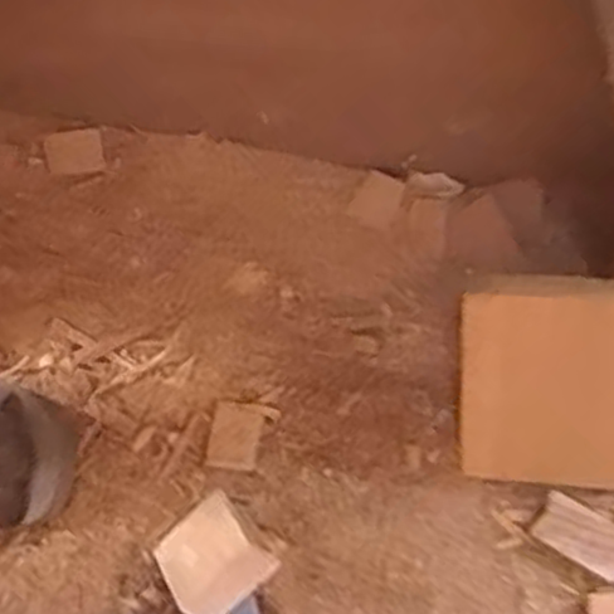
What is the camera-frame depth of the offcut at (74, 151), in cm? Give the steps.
Edge pixels: (43, 151), (103, 151)
Real size across the view ≈ 5.0 cm
Apparent size = 103 - 43 = 60 px
Focal length ≈ 900 px
Depth = focal length * real size / apparent size = 900 * 5.0 / 60 = 75.0 cm
